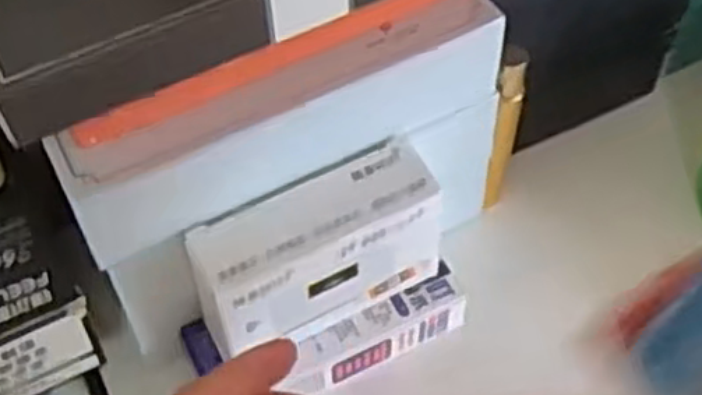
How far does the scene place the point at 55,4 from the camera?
1.224 feet

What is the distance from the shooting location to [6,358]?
1.324 ft

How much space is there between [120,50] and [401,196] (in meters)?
0.144

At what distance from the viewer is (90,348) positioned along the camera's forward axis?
0.426 metres

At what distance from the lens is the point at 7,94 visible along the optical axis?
1.015 ft

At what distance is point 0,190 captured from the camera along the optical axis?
441 millimetres

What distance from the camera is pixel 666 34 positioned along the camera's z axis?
0.546 m

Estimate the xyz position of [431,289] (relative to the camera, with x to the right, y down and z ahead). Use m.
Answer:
(0.039, 0.045, 0.469)

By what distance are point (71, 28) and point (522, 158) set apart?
346mm

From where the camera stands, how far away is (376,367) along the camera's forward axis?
480 millimetres

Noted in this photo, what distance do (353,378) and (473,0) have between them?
191 mm

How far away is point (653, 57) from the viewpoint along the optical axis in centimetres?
56.0

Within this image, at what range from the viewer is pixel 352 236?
410mm

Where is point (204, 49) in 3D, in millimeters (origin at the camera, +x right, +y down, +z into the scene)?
(-55, -55, 347)

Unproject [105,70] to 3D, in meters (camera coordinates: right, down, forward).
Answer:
(-0.087, -0.045, 0.330)
